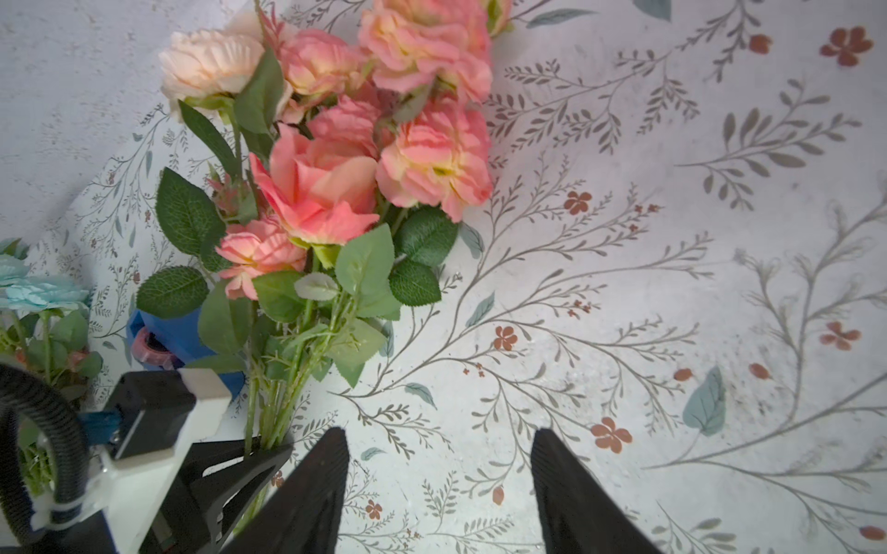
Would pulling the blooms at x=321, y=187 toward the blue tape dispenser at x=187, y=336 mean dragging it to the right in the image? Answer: no
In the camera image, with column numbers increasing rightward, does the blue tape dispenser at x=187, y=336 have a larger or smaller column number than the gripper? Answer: smaller
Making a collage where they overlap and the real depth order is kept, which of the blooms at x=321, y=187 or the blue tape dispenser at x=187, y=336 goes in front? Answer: the blooms
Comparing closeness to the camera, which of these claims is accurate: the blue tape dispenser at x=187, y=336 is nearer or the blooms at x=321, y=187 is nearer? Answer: the blooms is nearer
